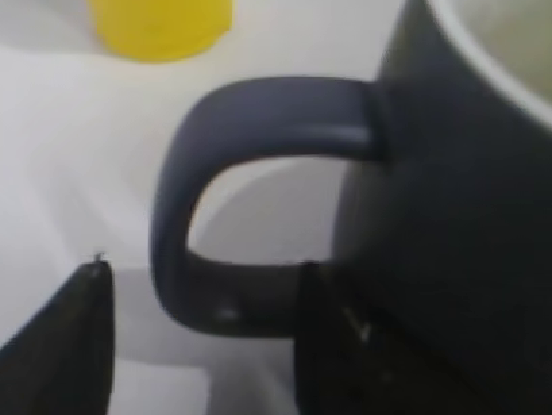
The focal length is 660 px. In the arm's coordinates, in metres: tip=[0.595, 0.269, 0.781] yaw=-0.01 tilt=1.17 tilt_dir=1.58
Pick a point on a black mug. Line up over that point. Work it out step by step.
Black mug: at (478, 230)
Going straight down, the gripper lands at: (204, 329)
Error right in the image ~ 0.033 m
Error up in the image ~ -0.014 m (as if seen from straight overhead; perspective puts the point's pixel above the landing spot)
Image right, in the arm's axes = (cos(yaw), sin(yaw)) = (cos(-0.01), sin(-0.01)) = (1.000, -0.010)
Image up, in the arm's axes = (-sin(yaw), cos(yaw)) = (0.010, 1.000)
Move = error right * image right + error up * image up = 0.033 * (1.000, -0.010) + (-0.014) * (0.010, 1.000) = (0.033, -0.014) m
Goal = tip + move = (0.595, 0.269) + (0.033, -0.014) = (0.628, 0.255) m
Length of the move = sqrt(0.033**2 + (-0.014)**2) = 0.036 m
Lined up before the move (within 0.02 m)? 0.036 >= 0.02, so no
